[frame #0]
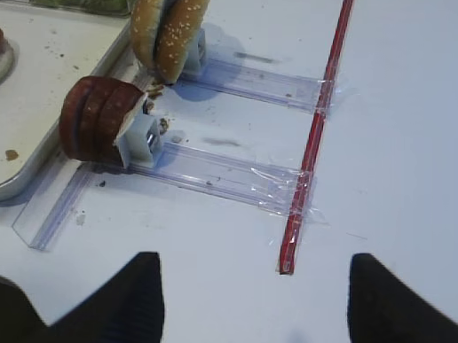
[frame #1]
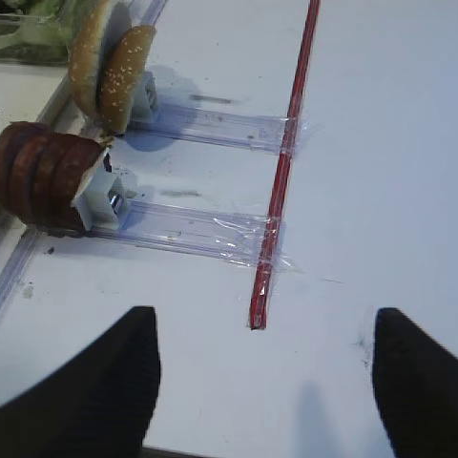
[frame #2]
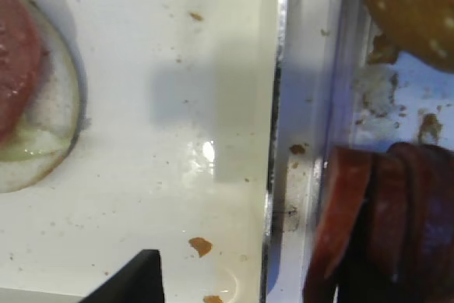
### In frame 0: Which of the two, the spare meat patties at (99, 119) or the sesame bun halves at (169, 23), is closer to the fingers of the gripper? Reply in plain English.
Measured against the spare meat patties at (99, 119) and the sesame bun halves at (169, 23), the gripper tips sit closer to the spare meat patties.

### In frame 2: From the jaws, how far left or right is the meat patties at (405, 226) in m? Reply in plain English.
The sideways correction needed to align the end effector with the meat patties at (405, 226) is 0.046 m right.

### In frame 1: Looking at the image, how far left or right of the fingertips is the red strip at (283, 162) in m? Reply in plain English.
Lining my fingers up with the red strip at (283, 162) takes a sideways move of 0.016 m right.

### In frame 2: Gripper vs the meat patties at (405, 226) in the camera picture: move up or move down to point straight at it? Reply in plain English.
As shown by the wrist cam, the gripper reaches the meat patties at (405, 226) in aim by moving up.

